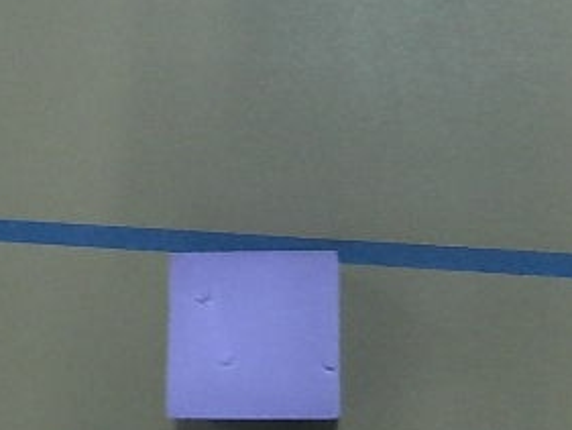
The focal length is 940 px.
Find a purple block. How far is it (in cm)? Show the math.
Position in the image: (251, 312)
Edges: (169, 335), (336, 335)
Size in the image = 336 - 169 = 167 px
Actual size ≈ 6.2 cm
Depth = focal length * actual size / size in the image = 940 * 6.2 / 167 = 34.9 cm
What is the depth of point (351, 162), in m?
0.42
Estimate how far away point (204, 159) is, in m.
0.42
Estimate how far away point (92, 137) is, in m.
0.43
